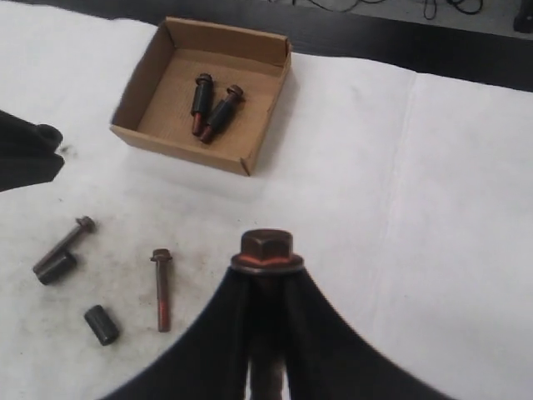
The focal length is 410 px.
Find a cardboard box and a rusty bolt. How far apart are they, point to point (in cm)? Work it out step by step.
Cardboard box: pixel (152, 120), depth ≈ 47.5 cm
Rusty bolt: pixel (265, 253), depth ≈ 11.1 cm
Offset in the image plane ≈ 16.0 cm
Depth offset = 47.5 − 11.1 = 36.4 cm
Straight-line distance = √(offset in the image plane² + depth offset²) = √(16.0² + 36.4²) = 39.8 cm
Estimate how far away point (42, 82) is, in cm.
52.2
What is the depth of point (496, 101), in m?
0.427
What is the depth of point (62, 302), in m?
0.406
